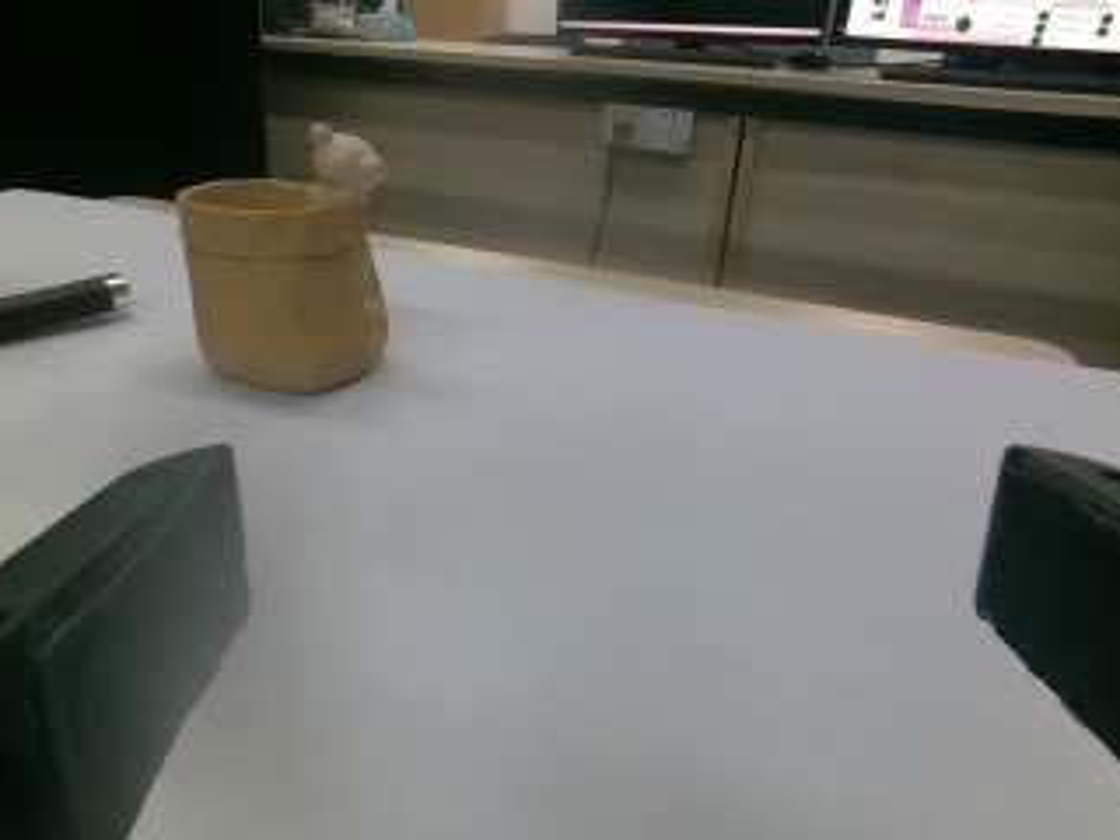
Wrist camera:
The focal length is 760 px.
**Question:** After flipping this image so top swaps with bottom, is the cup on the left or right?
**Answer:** left

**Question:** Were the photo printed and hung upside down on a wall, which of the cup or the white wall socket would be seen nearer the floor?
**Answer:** the white wall socket

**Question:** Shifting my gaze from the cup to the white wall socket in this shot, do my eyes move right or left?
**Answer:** right

